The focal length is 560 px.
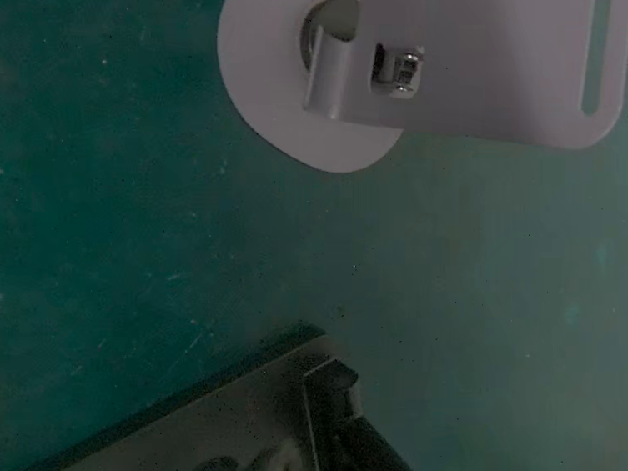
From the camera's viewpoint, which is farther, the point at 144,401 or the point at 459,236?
the point at 459,236

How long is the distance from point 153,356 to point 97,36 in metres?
0.089

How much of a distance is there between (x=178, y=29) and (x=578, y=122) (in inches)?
4.85

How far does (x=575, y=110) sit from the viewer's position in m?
0.120

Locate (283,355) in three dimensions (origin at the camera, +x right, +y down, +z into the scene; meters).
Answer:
(-0.007, 0.038, 0.211)

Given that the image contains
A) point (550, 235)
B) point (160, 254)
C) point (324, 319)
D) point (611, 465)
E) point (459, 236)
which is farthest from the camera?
point (611, 465)

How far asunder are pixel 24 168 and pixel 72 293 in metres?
0.034

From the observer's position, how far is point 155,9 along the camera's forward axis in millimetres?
179

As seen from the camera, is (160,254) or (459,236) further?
(459,236)

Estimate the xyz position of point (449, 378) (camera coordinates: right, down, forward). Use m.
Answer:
(0.066, 0.064, 0.270)

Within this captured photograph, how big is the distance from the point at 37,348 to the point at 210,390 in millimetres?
48

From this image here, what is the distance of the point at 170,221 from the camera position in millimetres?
193

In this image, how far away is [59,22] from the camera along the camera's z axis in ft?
0.555

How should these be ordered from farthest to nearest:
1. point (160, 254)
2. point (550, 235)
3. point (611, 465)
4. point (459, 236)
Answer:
point (611, 465), point (550, 235), point (459, 236), point (160, 254)

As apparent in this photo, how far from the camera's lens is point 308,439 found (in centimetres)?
22.0

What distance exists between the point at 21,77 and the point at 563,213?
0.252 m

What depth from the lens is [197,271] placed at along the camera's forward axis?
0.656 feet

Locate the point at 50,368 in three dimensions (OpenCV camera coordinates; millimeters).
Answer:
(-66, 32, 185)

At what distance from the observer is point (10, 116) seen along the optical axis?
0.554 ft

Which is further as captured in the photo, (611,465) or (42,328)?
(611,465)

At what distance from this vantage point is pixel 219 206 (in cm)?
19.9

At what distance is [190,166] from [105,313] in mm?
45

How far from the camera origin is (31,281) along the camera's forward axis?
7.03 inches
